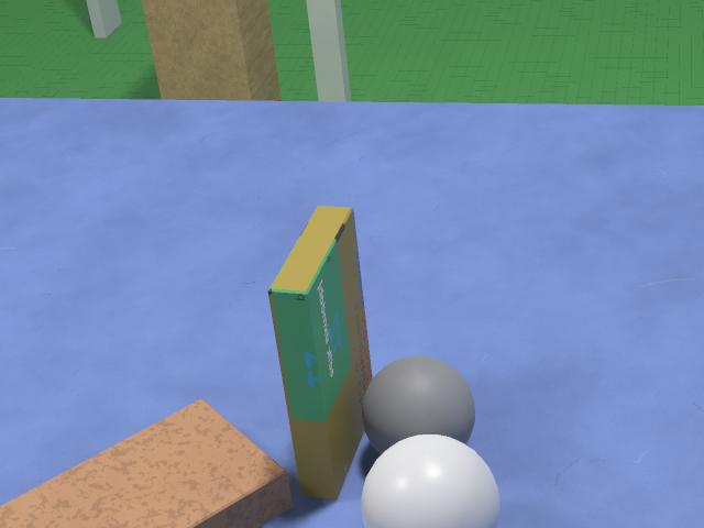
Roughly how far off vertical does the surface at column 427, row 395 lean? 54°.
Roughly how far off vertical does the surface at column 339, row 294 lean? 0°.
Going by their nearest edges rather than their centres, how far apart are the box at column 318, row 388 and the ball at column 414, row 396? 0.005 metres.
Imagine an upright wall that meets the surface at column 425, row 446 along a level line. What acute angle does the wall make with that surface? 80°.
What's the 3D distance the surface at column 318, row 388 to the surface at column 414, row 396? 0.041 metres.
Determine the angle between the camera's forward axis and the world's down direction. 58°.
